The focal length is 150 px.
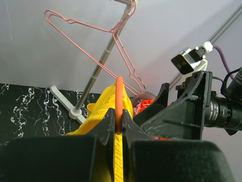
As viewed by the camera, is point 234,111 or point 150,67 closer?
point 234,111

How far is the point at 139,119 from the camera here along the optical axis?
0.294m

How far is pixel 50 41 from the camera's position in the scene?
0.588m

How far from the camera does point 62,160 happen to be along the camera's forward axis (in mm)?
37

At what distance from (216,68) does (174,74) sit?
0.830 feet

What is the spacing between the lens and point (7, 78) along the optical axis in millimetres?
644

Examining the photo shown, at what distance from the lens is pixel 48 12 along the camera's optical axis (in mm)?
508

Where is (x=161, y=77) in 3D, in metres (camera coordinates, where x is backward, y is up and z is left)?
(-1.016, 0.102, -0.274)

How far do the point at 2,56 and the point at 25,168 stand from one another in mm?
707

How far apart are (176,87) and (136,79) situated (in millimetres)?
652

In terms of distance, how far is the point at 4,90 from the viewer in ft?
2.075

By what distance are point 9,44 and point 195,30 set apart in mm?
876

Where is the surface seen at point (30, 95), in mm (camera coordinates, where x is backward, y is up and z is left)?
(-675, -15, 423)

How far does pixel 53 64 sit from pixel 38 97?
17.7cm

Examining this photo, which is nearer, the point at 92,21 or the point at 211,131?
the point at 92,21

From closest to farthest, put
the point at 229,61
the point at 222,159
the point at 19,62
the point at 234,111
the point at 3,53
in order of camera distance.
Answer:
the point at 222,159 → the point at 234,111 → the point at 3,53 → the point at 19,62 → the point at 229,61

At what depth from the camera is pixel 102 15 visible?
0.577 m

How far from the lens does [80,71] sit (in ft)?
2.463

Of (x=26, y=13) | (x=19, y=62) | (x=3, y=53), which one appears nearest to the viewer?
(x=26, y=13)

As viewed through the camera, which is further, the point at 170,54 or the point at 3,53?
the point at 170,54

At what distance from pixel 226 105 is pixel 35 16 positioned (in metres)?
0.614

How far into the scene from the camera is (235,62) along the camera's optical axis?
79.1 cm

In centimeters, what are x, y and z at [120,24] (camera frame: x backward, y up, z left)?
(-44.3, 20.5, 0.2)
